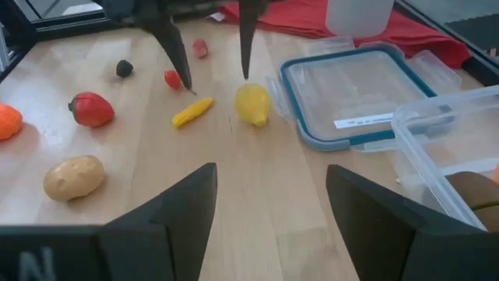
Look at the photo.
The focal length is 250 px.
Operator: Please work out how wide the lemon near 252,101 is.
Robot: 4.3 centimeters, roughly.
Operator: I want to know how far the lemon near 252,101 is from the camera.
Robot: Approximately 28.6 centimeters.
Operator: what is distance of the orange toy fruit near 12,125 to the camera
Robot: I'd say 33.4 centimeters.
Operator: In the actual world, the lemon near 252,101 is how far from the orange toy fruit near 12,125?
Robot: The distance is about 32.3 centimeters.
